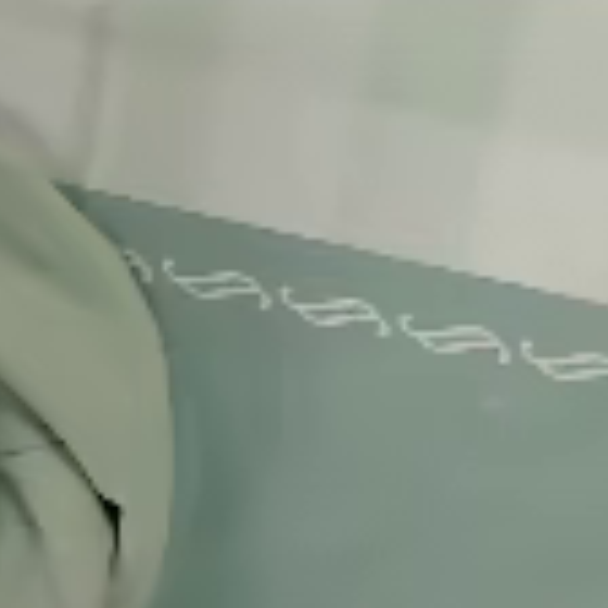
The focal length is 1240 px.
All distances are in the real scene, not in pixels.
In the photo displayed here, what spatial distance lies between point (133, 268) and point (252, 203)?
41 mm

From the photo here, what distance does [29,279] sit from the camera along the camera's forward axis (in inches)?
13.89

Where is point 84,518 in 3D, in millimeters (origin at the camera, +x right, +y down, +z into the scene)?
(-64, 63, 360)

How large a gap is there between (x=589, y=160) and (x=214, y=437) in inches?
5.31

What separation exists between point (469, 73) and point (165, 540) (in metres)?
0.16

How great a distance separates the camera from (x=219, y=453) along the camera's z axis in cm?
37.4

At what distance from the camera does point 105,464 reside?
1.169 feet

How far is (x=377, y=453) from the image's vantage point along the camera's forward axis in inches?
14.48

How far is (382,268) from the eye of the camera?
0.36 metres

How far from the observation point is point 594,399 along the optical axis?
35.9 centimetres

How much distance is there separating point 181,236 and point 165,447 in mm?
63

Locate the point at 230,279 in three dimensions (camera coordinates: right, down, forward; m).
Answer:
(-0.022, -0.007, 0.368)

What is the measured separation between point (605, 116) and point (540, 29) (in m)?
0.03

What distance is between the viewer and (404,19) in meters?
0.35

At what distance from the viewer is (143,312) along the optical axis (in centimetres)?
36.9

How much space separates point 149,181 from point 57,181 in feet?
0.09

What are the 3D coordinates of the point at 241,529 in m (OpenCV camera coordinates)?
(-0.019, 0.069, 0.375)

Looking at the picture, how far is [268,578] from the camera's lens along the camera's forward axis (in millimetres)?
376
